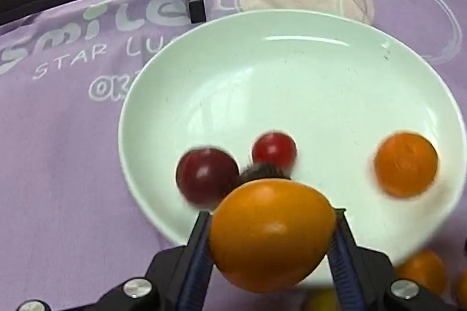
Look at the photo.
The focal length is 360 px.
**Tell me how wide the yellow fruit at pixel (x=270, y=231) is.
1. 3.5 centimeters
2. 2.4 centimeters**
1.

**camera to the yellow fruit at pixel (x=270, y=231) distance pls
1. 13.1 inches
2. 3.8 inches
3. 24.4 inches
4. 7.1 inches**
2.

